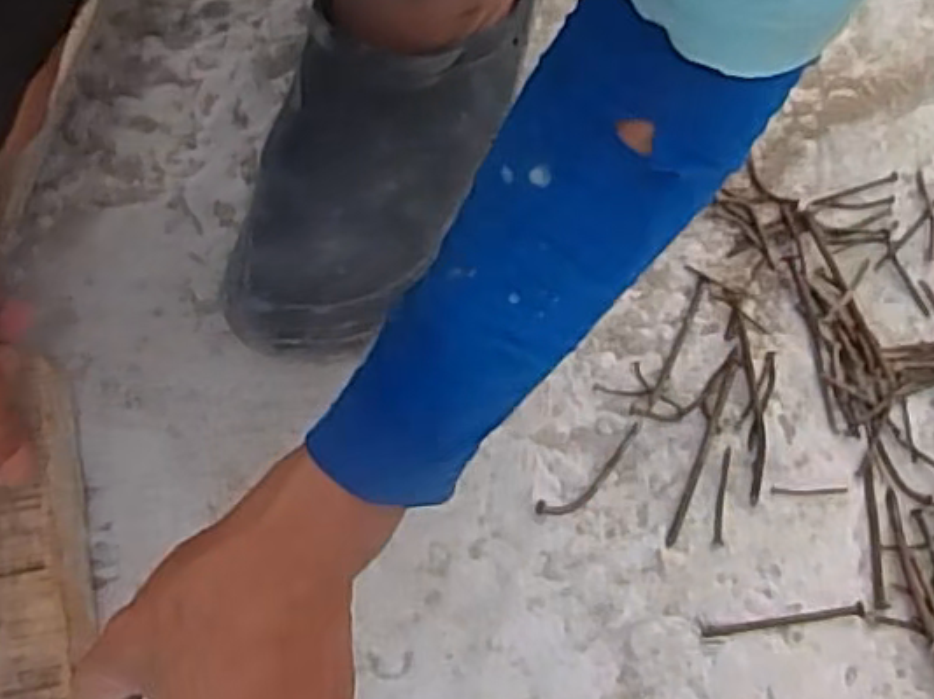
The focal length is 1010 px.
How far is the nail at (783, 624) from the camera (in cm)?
46.8
